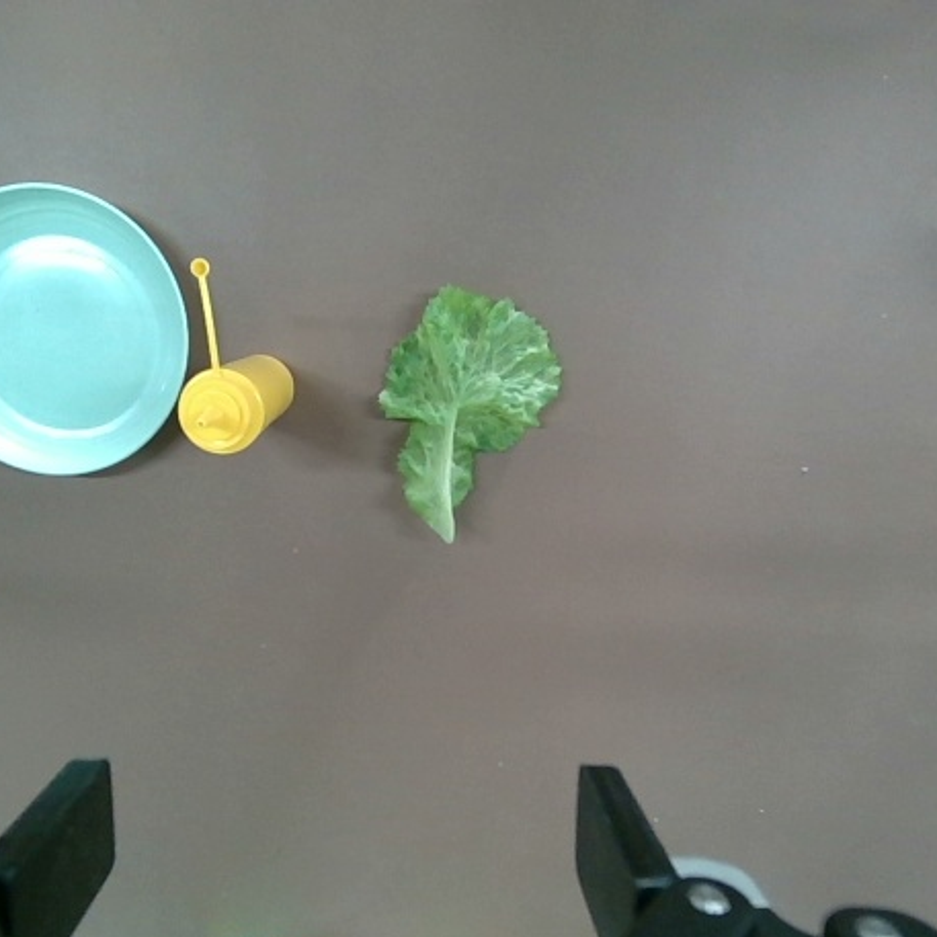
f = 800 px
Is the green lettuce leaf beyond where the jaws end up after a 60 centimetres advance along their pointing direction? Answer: No.
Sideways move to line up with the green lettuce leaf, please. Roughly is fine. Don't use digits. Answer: Six centimetres to the right.
